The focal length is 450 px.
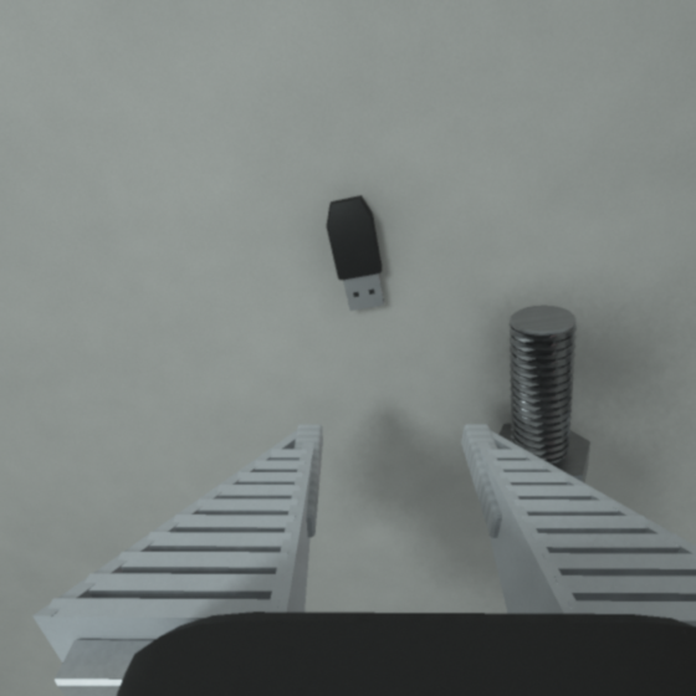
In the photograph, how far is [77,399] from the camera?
0.600ft

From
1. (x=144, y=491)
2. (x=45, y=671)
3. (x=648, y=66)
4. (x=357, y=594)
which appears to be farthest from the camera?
(x=45, y=671)

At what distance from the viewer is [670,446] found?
18.3cm

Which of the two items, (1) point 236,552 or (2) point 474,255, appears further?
(2) point 474,255

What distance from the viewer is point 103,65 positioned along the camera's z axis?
0.126m

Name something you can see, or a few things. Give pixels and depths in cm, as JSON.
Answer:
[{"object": "bolt", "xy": [544, 388], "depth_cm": 14.3}, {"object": "plug", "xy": [356, 251], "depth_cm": 14.0}]

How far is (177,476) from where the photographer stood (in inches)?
7.94

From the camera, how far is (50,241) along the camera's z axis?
15.1cm

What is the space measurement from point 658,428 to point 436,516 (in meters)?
0.099

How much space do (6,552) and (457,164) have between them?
0.285 m

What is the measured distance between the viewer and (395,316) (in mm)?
159

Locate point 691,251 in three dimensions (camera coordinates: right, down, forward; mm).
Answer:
(111, -31, 144)

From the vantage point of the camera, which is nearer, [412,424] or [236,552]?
[236,552]

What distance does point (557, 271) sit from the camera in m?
0.149

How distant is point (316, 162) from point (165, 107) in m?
0.046

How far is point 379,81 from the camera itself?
12.5 centimetres

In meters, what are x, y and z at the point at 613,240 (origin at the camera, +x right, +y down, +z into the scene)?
(0.086, -0.035, 0.143)

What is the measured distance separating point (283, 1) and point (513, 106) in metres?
0.068
